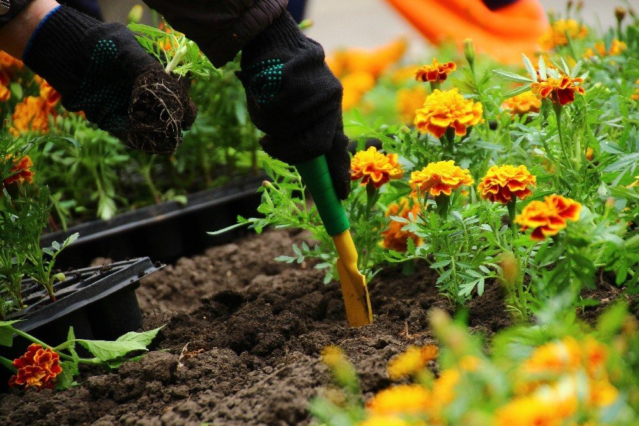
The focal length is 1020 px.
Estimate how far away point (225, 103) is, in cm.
166.0
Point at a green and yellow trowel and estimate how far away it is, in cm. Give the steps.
Pixel: (340, 239)
Edge pixels: (313, 159), (365, 324)
Size in the image = sqrt((365 - 313)^2 + (324 - 159)^2) = 173 px
Physical size: about 19.1 cm
Distance = focal length * physical size / size in the image = 1020 * 19.1 / 173 = 112.6 cm
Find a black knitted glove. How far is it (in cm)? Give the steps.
Pixel: (296, 99)
Edge pixels: (265, 30), (340, 198)
Size in the image = sqrt((340 - 265)^2 + (198 - 30)^2) = 184 px
Physical size: about 19.1 cm
Distance = focal length * physical size / size in the image = 1020 * 19.1 / 184 = 105.9 cm
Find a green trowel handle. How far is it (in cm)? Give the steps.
Pixel: (324, 195)
Edge pixels: (309, 161), (340, 233)
Size in the image = sqrt((340 - 309)^2 + (233 - 161)^2) = 78 px
Physical size: about 8.5 cm
Distance = focal length * physical size / size in the image = 1020 * 8.5 / 78 = 111.2 cm
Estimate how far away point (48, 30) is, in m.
1.093
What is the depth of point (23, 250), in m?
1.149
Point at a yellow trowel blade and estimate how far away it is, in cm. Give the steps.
Pixel: (352, 282)
Edge pixels: (342, 234), (361, 326)
Size in the image = sqrt((361 - 342)^2 + (326 - 234)^2) = 94 px
Physical size: about 10.5 cm
Distance = focal length * physical size / size in the image = 1020 * 10.5 / 94 = 113.9 cm
